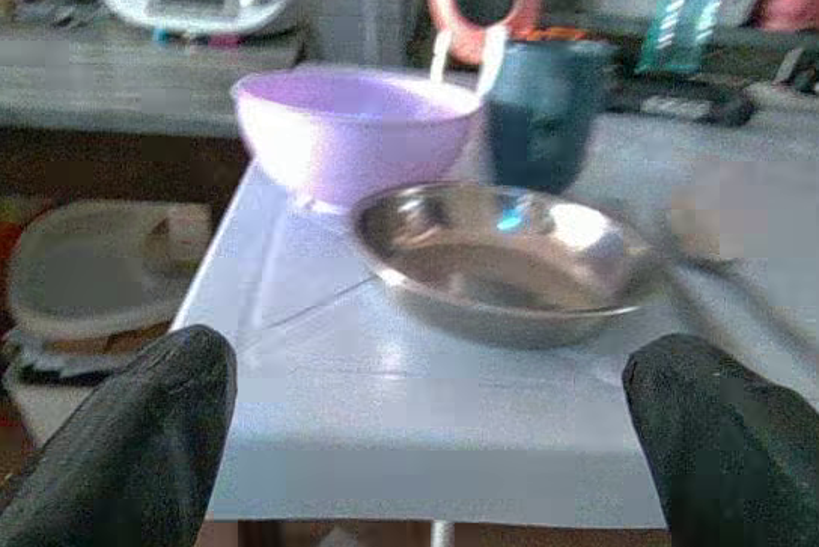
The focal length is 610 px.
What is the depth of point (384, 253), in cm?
27.4
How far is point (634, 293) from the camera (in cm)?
24.9
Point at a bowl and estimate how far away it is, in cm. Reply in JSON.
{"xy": [340, 134], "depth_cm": 29.2}
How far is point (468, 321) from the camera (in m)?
0.224
